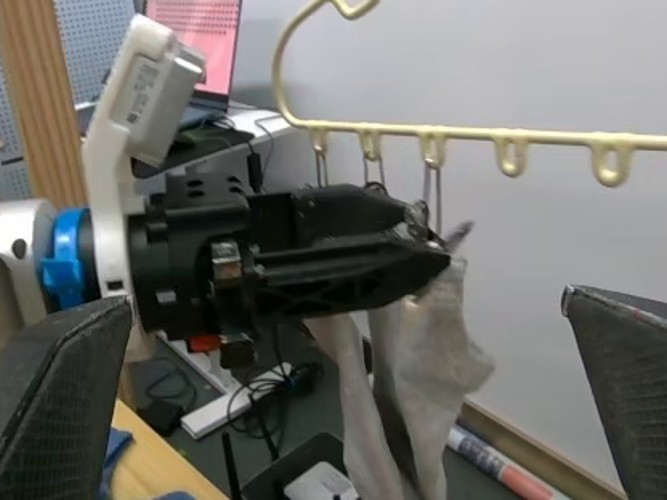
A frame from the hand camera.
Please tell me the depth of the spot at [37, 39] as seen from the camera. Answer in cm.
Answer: 52.9cm
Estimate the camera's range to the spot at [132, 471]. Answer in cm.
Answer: 43.3cm
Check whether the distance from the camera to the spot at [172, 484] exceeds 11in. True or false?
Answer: true
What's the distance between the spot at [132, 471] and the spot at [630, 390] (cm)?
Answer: 41.2cm
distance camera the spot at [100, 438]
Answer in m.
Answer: 0.088m
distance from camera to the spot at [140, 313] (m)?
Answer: 0.212m
